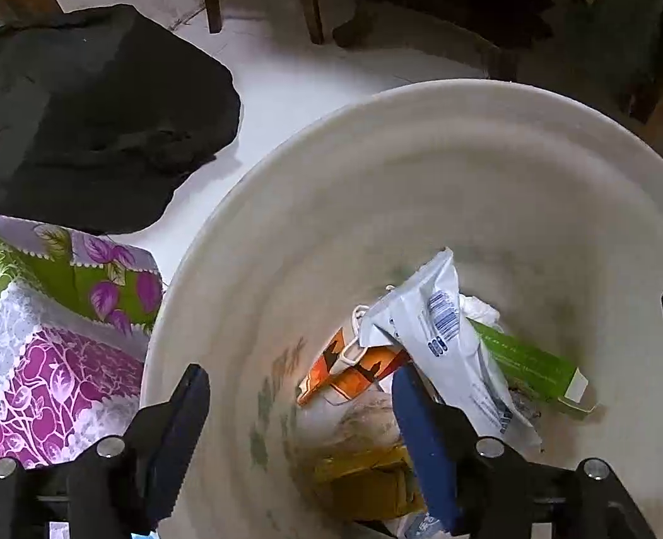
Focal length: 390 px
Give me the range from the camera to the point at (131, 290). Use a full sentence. The depth of the point at (131, 290) is 38 cm.
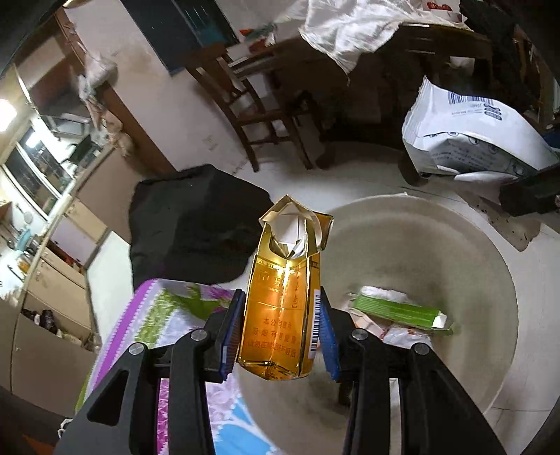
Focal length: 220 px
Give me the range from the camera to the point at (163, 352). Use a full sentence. The depth of the point at (163, 352) is 7 cm.
